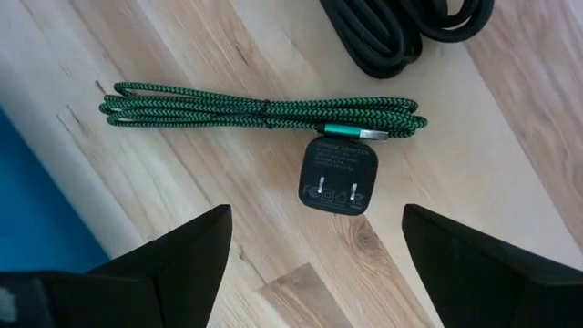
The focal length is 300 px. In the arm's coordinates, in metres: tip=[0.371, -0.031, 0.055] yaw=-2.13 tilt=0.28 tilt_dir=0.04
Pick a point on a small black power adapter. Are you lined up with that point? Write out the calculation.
Small black power adapter: at (341, 160)
Going straight down, the gripper lands at: (324, 203)
Offset right in the image ~ 0.007 m
Offset up in the image ~ 0.020 m
Image right, in the arm's axes = (cos(yaw), sin(yaw)) = (cos(-2.13), sin(-2.13)) = (-0.531, -0.848)
Image up, in the arm's axes = (-sin(yaw), cos(yaw)) = (0.848, -0.531)
Move = offset right * image right + offset up * image up = 0.007 * (-0.531, -0.848) + 0.020 * (0.848, -0.531) = (0.013, -0.017) m
Target = tip + move = (0.371, -0.031) + (0.013, -0.017) = (0.384, -0.048) m
Length of the move = sqrt(0.013**2 + (-0.017)**2) = 0.021 m
Lined up (within 0.02 m)? 0.021 >= 0.02, so no
